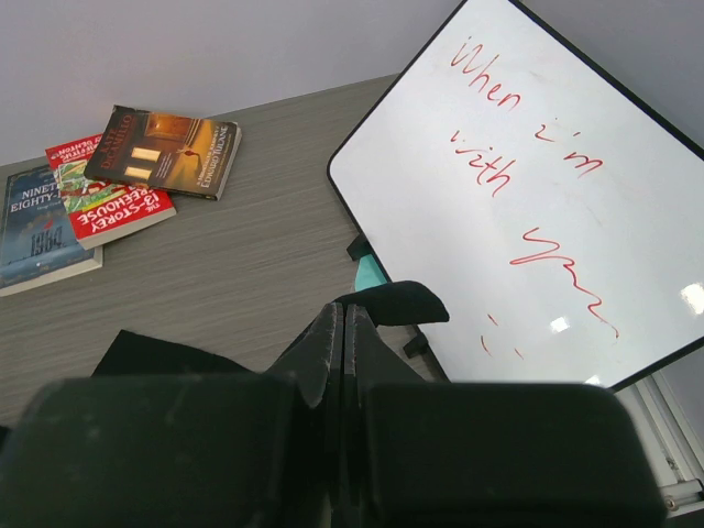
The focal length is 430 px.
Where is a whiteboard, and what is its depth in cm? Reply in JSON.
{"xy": [504, 182], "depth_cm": 43.0}
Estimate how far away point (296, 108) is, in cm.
69.8
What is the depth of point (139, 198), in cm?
61.1
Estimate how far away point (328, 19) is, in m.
0.61
